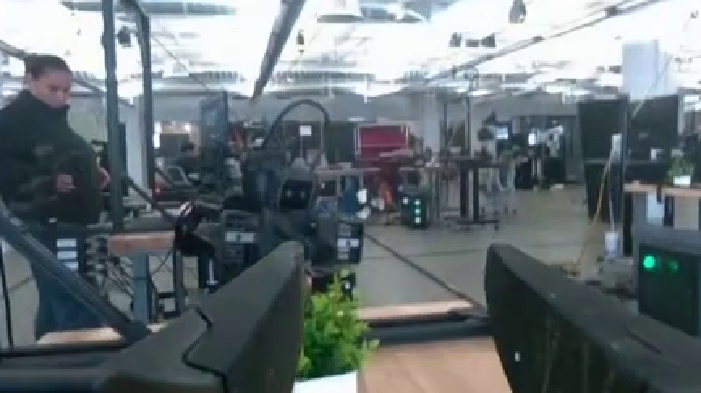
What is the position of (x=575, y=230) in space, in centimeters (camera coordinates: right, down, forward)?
(198.0, 29.8, 464.6)

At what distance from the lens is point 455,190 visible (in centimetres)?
519.7

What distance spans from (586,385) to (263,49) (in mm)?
5435

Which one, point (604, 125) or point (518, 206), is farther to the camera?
point (518, 206)

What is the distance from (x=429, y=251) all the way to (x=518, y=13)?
253.1cm

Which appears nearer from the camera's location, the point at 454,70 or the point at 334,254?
the point at 334,254

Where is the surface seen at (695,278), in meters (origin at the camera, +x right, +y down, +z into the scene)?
(2.107, 0.504, 3.217)

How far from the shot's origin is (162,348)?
6.5 centimetres

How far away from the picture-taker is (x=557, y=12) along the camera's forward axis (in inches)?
205.43

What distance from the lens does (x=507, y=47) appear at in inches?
207.37

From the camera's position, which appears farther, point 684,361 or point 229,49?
point 229,49

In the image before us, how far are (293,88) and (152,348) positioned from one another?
5340mm

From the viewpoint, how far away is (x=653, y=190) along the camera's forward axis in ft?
11.089

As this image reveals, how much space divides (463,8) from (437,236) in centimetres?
228.9

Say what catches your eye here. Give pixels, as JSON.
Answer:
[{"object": "person", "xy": [44, 162]}]

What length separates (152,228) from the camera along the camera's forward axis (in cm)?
213.2

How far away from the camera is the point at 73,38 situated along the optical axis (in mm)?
4718

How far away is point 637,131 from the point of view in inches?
148.38
